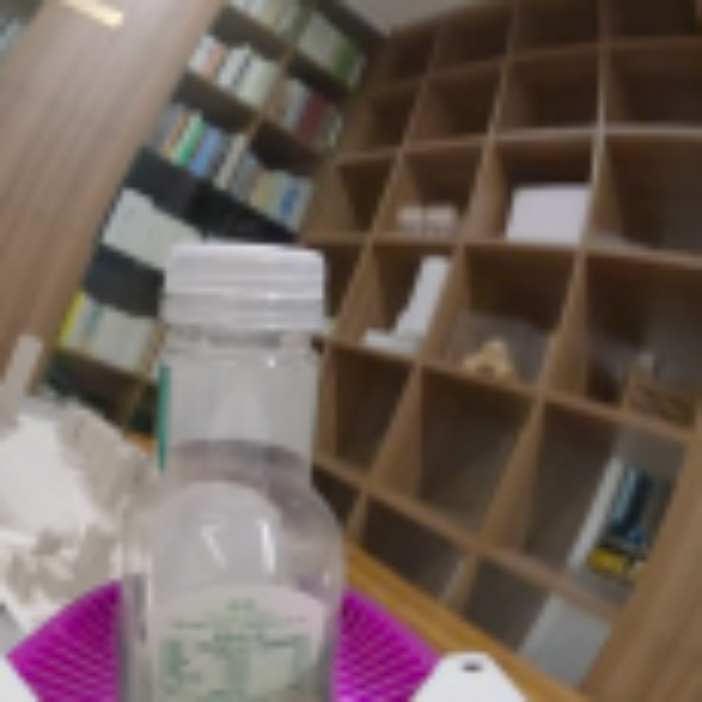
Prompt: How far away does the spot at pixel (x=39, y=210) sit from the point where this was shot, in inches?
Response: About 75.0 in.

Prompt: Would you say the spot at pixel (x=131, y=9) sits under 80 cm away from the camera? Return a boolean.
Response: false

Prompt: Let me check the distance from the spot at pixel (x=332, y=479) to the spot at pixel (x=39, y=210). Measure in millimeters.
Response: ~1787 mm

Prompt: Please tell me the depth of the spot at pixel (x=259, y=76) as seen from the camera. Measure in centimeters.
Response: I'd say 249.4 cm.

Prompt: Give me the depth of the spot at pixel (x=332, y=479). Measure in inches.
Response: Somewhere near 96.8 in.

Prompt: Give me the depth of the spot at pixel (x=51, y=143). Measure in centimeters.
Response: It's about 189.2 cm away.

